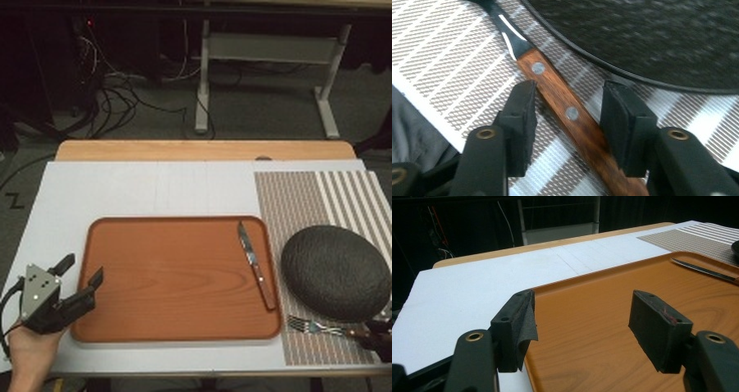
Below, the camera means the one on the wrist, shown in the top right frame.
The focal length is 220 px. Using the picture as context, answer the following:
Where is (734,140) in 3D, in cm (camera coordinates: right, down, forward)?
(8.7, 2.2, 11.8)

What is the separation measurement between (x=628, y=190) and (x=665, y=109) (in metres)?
0.051

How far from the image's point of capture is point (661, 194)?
0.221 feet

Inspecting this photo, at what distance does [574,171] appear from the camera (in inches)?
4.26

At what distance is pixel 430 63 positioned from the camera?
0.113 metres

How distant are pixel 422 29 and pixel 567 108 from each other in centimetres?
9.5

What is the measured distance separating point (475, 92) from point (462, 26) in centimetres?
3.9

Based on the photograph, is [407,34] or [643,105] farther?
[407,34]

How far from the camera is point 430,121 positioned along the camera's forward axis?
0.108 metres

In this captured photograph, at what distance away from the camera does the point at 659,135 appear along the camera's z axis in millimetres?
70

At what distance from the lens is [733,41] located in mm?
108

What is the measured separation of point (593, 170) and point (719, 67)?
7.2 cm

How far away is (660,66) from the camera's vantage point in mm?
98

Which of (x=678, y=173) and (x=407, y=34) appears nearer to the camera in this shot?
(x=678, y=173)

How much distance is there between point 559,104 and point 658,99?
0.190 ft

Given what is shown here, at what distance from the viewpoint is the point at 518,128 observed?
2.77 inches

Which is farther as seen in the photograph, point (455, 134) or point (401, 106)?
point (401, 106)

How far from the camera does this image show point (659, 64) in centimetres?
9.9

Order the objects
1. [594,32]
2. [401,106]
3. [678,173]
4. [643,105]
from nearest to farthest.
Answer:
[678,173] → [643,105] → [594,32] → [401,106]

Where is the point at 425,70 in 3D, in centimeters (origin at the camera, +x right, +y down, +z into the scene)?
(-7.5, -1.5, 11.2)

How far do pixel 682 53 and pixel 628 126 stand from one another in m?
0.054

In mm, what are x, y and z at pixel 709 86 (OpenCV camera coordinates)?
(60, -5, 95)

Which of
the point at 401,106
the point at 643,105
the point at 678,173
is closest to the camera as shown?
the point at 678,173
